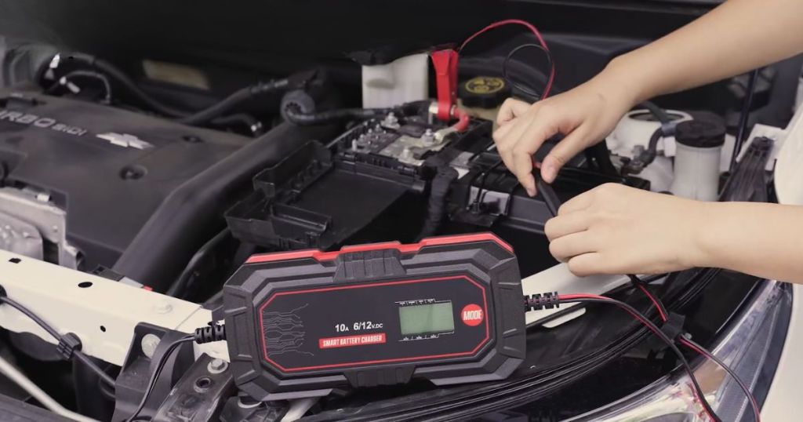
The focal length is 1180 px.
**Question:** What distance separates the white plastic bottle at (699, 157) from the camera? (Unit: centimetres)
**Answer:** approx. 114.7 cm

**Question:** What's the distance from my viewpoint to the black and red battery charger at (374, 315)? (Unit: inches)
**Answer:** approx. 35.2 in

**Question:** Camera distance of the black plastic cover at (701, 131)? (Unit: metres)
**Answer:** approx. 1.160 m

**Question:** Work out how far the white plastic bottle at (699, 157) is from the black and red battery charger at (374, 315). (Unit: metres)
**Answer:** approx. 0.420 m

